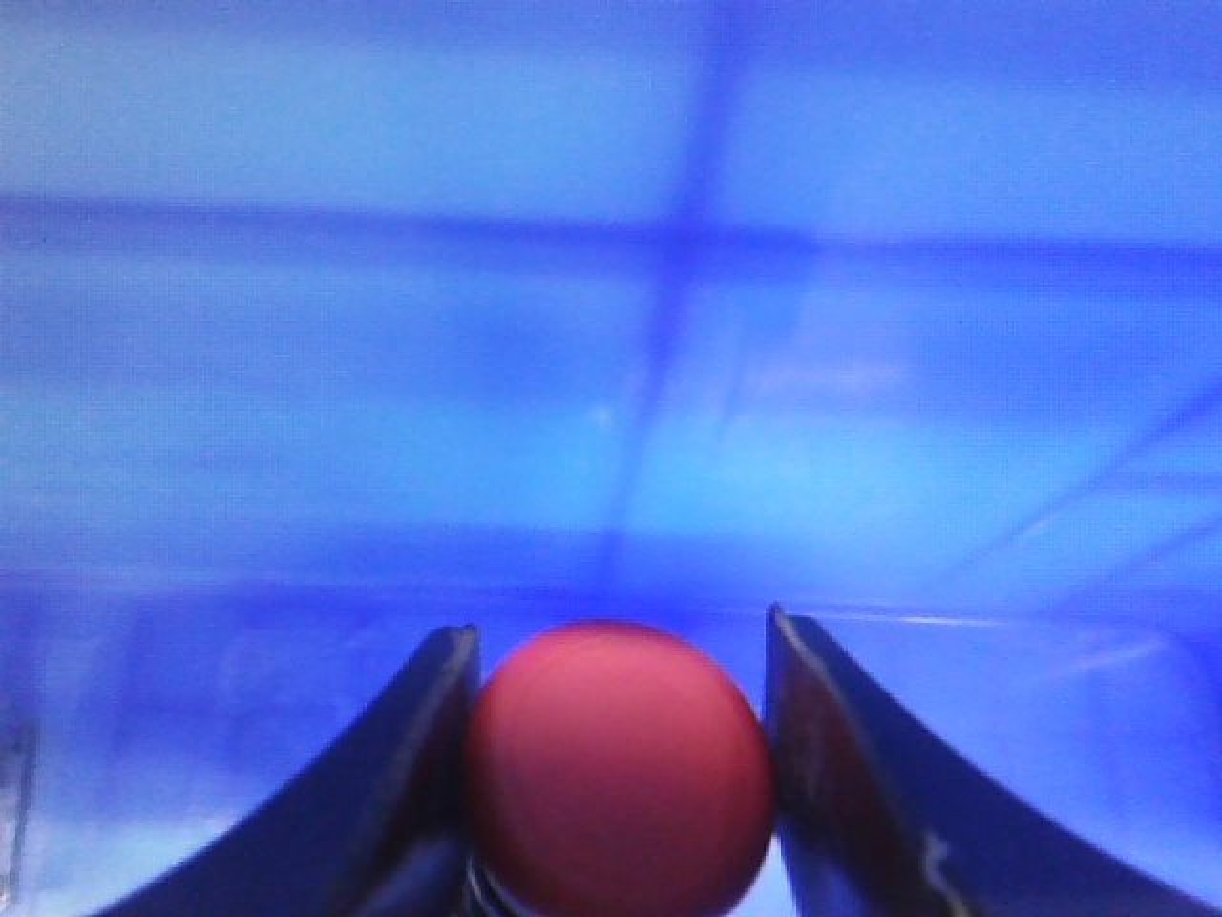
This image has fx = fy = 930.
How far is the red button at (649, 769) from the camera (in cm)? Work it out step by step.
Actual size: about 2.9 cm
Endpoints: (466, 769), (770, 769)
Apparent size = 770 - 466 = 304 px
Distance = focal length * actual size / apparent size = 930 * 2.9 / 304 = 8.9 cm
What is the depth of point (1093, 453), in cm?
11.6
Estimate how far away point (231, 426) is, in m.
0.115
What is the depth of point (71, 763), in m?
0.171
